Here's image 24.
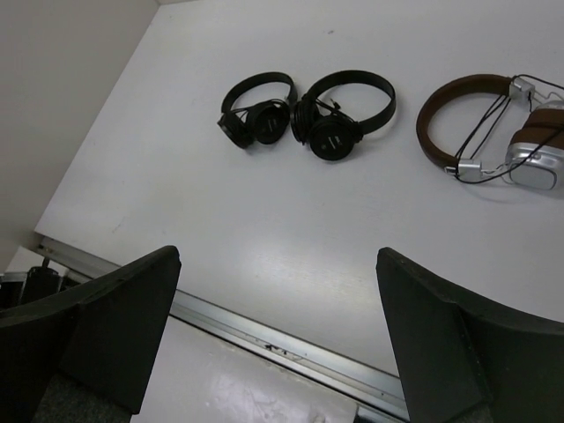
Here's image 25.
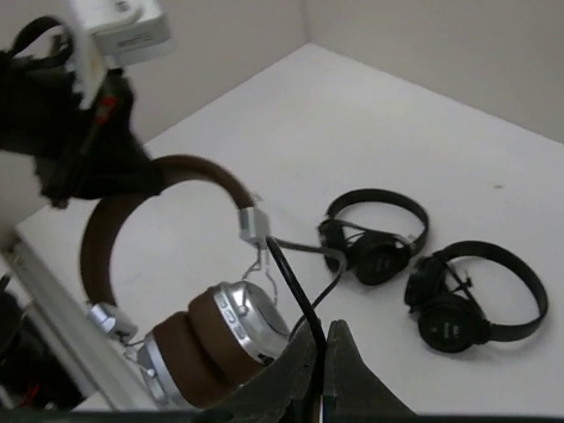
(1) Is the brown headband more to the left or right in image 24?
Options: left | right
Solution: right
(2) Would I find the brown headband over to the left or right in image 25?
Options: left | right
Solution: left
